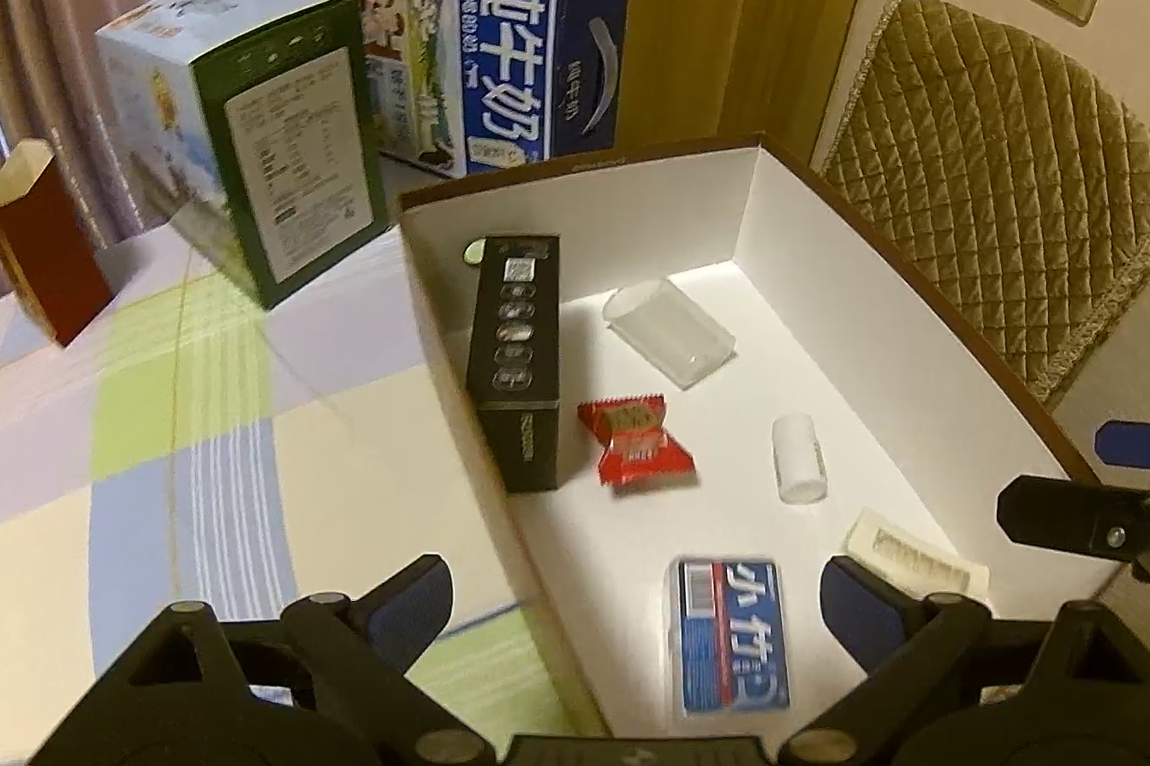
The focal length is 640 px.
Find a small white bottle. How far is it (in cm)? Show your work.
Location: (798, 459)
Endpoints: (792, 414), (805, 504)
Span in pixels = √((805 − 792)² + (504 − 414)²) = 91 px
Physical span ≈ 5.2 cm
Distance from the camera = focal length × physical span ÷ span in pixels = 640 × 5.2 ÷ 91 = 36.6 cm
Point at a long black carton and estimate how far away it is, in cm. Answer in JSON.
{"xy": [518, 346], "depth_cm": 30.1}
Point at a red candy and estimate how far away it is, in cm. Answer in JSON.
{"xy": [638, 440], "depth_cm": 33.3}
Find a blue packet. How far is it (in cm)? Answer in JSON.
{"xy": [729, 632], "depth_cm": 27.5}
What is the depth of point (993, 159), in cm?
57.4
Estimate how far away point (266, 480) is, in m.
0.33
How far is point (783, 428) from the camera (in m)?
0.36
